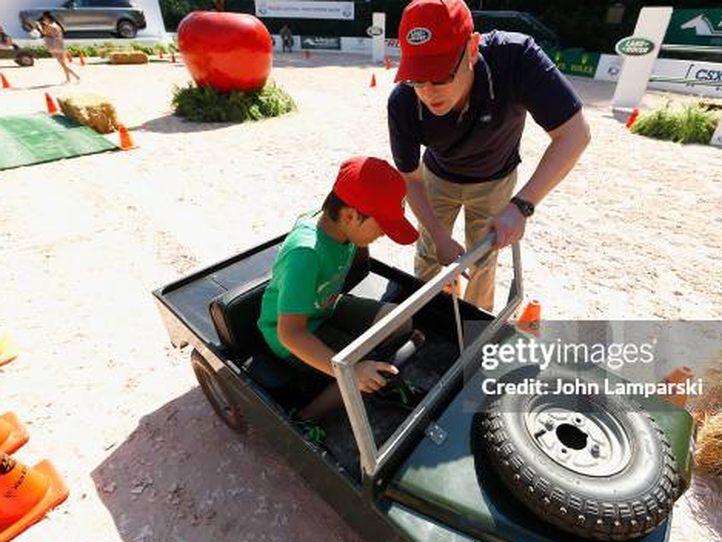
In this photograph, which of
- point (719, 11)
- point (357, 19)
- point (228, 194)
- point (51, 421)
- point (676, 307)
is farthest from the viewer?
point (357, 19)

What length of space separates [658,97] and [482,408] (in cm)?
1561

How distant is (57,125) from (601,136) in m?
11.6

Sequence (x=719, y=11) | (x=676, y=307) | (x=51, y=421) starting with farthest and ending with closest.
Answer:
(x=719, y=11), (x=676, y=307), (x=51, y=421)

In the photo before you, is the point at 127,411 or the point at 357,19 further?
the point at 357,19

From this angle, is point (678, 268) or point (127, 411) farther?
point (678, 268)

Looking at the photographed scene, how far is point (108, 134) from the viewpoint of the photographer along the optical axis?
27.1ft

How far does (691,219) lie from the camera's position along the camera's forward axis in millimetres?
5221

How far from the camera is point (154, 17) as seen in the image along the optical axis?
21239 millimetres

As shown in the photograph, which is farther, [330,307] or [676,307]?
[676,307]

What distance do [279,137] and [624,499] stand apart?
322 inches

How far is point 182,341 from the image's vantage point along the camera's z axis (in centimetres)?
256

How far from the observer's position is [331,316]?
7.40 ft

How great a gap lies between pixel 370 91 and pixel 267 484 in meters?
12.8

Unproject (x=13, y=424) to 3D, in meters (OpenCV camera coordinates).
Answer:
(-2.24, 0.99, 2.73)

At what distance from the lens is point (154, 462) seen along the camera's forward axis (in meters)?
2.57

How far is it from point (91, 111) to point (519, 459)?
31.9ft

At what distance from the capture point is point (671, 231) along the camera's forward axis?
4947mm

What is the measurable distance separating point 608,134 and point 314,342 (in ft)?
32.0

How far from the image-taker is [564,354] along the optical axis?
1889 mm

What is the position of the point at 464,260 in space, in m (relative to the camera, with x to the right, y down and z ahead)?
(0.43, -0.04, 1.65)

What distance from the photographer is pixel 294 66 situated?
1807 centimetres

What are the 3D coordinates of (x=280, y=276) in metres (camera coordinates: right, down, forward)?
(-0.36, 0.02, 1.84)
